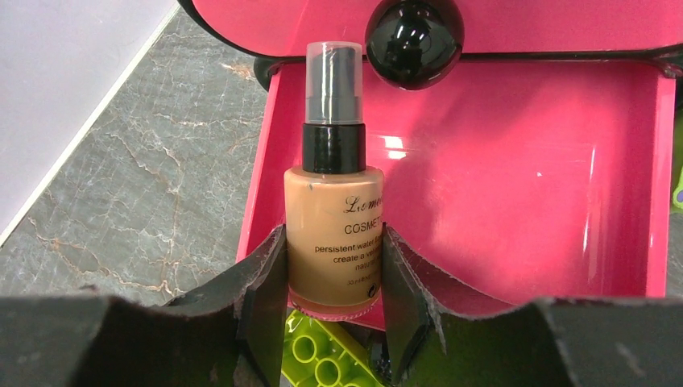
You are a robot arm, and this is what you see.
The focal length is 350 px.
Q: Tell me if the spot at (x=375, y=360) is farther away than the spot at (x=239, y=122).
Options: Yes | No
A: No
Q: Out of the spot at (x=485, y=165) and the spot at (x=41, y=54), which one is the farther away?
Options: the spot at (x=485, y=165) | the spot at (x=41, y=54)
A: the spot at (x=41, y=54)
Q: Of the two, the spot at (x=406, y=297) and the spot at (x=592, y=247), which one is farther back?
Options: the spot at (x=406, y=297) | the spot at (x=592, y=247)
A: the spot at (x=592, y=247)
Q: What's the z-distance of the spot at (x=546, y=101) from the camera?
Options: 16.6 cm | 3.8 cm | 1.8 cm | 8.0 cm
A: 16.6 cm
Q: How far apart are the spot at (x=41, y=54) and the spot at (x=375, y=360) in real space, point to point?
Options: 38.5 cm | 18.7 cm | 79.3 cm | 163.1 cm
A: 38.5 cm
